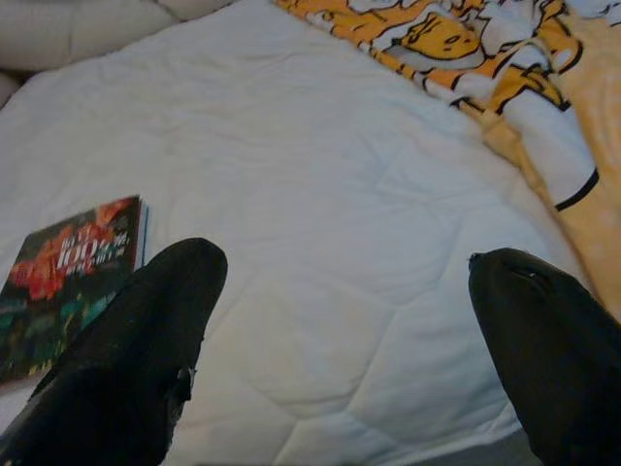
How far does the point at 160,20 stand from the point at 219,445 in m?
1.111

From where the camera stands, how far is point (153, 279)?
77mm

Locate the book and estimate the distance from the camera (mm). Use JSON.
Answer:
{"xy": [68, 281], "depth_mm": 383}

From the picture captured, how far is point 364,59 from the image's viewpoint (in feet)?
2.005

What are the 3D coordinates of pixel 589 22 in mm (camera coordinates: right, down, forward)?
(333, -256, 476)

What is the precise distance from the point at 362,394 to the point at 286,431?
60mm

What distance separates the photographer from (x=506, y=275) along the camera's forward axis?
8.5 centimetres

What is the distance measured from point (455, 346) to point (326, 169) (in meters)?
0.228

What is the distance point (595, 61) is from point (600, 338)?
0.466 m

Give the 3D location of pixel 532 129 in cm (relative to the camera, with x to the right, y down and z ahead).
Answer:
(18.7, -9.1, 33.7)

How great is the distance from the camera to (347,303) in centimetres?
31.9

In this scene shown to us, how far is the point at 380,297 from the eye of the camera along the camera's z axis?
0.317 m

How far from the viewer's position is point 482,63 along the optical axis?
0.489 metres

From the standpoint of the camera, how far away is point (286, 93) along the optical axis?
0.599 m

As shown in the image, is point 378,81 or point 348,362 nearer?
point 348,362

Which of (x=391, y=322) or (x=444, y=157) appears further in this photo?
(x=444, y=157)

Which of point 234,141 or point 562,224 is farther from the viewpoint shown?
point 234,141

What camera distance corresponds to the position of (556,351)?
6.8 centimetres
